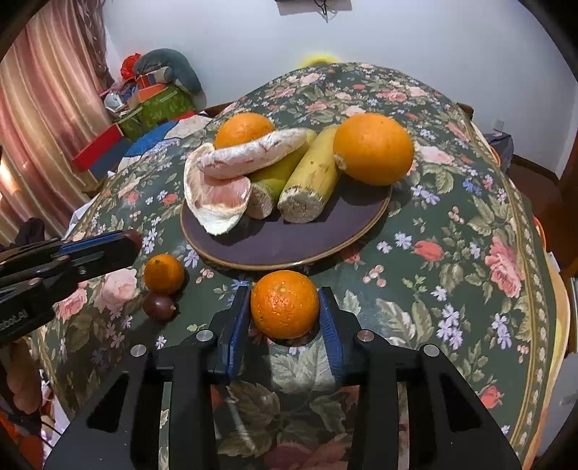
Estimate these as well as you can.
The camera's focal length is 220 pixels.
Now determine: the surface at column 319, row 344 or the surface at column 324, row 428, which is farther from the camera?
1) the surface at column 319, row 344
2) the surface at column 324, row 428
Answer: 1
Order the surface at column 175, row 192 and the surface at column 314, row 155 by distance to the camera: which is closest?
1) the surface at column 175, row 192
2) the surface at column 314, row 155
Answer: 2
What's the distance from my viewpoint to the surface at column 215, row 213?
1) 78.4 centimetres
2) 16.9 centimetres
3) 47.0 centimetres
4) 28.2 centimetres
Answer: 2
